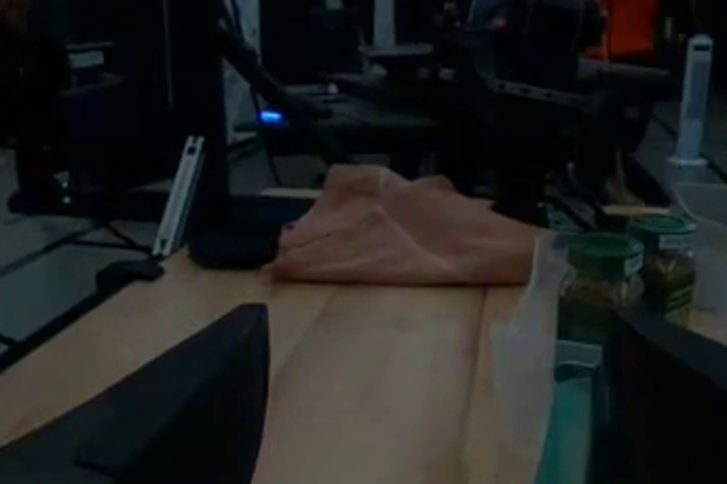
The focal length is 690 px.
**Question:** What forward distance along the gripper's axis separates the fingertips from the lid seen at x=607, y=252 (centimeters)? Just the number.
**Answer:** 27.9

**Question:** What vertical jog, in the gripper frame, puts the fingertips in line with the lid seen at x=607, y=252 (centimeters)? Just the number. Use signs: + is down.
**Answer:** 10.8

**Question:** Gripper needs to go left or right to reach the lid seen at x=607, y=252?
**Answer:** right

